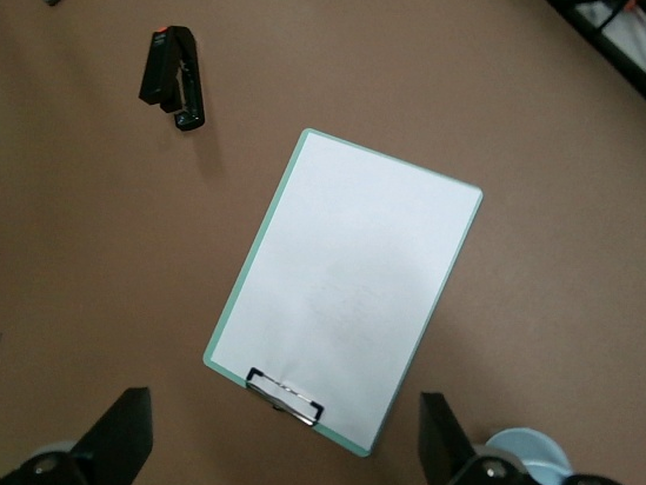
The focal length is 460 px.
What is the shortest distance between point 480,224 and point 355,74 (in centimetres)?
23.0

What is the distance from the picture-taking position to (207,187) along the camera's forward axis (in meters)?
0.578

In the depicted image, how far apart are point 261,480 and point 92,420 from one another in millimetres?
242

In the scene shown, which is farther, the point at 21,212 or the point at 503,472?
the point at 21,212

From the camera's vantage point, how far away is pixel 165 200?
0.593 m

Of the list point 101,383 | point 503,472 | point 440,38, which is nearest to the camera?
point 503,472

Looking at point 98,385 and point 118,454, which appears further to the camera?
point 98,385

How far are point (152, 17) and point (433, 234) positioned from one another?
50.3cm

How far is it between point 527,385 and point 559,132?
0.259 m

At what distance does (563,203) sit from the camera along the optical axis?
459 mm

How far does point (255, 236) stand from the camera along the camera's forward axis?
550mm

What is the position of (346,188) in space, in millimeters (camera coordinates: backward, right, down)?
(-524, 27, -62)

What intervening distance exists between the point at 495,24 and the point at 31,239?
0.675m

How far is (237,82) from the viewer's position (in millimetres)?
586

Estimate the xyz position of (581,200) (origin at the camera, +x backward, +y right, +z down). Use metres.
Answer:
(-0.455, 0.259, -0.042)

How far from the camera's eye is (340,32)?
1.817 ft

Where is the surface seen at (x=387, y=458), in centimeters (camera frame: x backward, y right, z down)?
(-47.4, 6.7, 22.4)

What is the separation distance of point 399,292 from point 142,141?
40.0 centimetres

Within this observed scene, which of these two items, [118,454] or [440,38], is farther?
[440,38]

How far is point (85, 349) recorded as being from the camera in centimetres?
59.8

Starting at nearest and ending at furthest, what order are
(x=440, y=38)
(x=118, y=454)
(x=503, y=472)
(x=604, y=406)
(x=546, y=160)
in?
(x=503, y=472), (x=118, y=454), (x=604, y=406), (x=546, y=160), (x=440, y=38)

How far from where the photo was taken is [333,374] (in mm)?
499

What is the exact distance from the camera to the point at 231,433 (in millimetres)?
525
